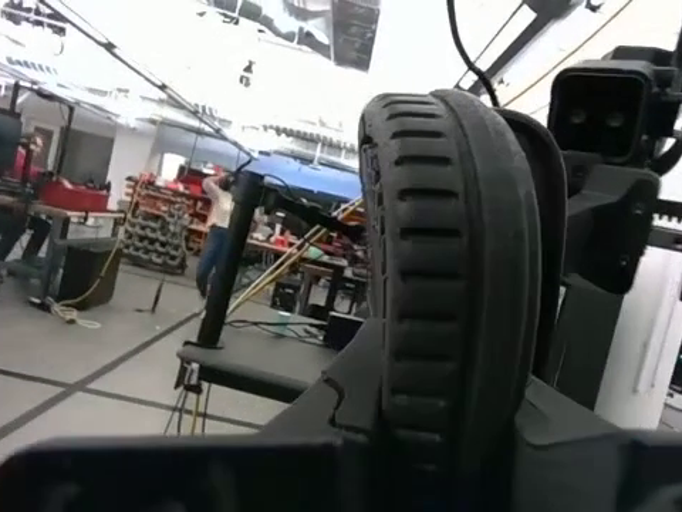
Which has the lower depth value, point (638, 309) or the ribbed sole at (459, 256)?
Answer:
ribbed sole at (459, 256)
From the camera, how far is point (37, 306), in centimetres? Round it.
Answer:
377
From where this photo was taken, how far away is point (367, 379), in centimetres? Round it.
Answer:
7
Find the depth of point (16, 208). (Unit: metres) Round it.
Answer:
3.76
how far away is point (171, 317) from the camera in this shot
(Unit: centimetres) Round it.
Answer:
428
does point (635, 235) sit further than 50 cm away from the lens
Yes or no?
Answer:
no
